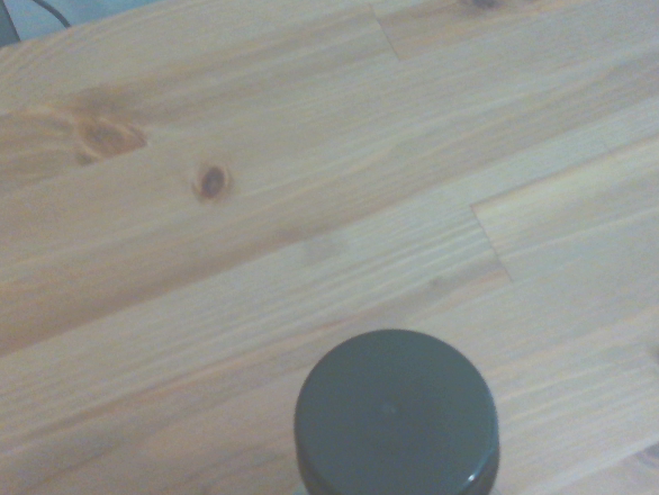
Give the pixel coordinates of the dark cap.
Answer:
(396,421)

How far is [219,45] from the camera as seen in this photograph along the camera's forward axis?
39.6 cm

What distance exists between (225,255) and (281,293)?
3.5cm

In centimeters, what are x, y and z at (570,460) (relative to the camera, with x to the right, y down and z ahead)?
(11.2, 10.0, 32.1)

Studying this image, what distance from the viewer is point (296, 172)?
0.368 metres

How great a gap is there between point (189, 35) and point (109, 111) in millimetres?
67

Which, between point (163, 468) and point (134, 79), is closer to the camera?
point (163, 468)

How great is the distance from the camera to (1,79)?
1.238ft

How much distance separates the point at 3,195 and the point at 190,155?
9.7 cm

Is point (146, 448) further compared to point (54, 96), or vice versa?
point (54, 96)

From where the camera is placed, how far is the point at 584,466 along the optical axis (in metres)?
0.321

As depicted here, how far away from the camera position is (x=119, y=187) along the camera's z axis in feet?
1.174

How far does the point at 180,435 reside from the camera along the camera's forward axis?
0.313m

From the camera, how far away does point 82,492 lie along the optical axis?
30.1 cm

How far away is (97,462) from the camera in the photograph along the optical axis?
307 mm

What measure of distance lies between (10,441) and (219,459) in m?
0.094

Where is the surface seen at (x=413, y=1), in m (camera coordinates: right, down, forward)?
(0.051, -0.149, 0.417)
